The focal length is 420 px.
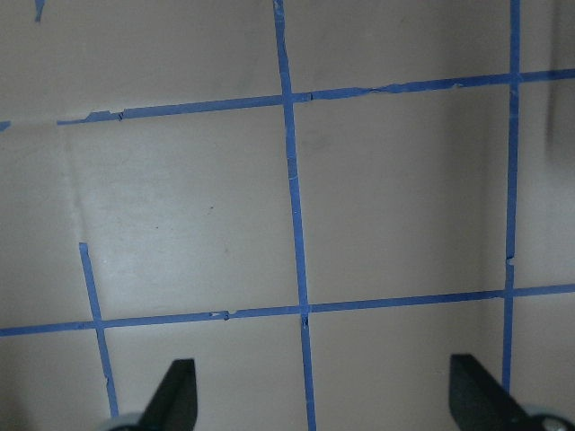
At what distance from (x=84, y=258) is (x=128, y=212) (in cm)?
7.7

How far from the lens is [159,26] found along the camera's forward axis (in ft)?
1.401

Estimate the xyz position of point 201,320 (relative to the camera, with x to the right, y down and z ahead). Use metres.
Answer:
(-0.108, 0.128, 0.494)

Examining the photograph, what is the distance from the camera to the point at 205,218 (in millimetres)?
468

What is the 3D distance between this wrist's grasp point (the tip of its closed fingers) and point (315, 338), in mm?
351

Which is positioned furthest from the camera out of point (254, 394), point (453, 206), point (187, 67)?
point (254, 394)

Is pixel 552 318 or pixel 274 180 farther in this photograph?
pixel 552 318

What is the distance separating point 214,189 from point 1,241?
0.836ft

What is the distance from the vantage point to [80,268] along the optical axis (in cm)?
48.1

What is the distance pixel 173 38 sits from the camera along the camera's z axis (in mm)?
429

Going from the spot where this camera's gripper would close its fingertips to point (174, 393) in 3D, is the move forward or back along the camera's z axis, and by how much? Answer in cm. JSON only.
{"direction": "back", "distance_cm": 3.9}

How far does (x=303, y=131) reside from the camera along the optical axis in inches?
17.64

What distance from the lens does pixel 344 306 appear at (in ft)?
1.603

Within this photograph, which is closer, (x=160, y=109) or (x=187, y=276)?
(x=160, y=109)

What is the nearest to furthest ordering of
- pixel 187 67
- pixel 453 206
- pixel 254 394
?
pixel 187 67 < pixel 453 206 < pixel 254 394

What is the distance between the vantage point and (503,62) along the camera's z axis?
1.417 ft

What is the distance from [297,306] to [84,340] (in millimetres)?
262

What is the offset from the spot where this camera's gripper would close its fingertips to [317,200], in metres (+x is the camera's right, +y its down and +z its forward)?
(0.017, -0.073, 0.304)

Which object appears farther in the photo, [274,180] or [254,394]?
[254,394]

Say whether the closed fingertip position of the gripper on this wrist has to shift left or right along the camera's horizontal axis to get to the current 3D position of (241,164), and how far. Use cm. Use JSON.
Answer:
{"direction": "left", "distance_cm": 6.7}

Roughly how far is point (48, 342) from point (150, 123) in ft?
0.969

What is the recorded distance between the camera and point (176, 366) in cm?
13.7

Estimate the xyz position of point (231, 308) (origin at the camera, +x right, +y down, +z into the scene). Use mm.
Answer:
(-73, 113, 490)

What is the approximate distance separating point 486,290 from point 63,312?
1.637ft

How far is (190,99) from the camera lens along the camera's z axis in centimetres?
44.2

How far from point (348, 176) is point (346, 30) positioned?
0.493ft

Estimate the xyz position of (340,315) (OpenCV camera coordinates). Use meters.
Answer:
(0.057, 0.122, 0.491)
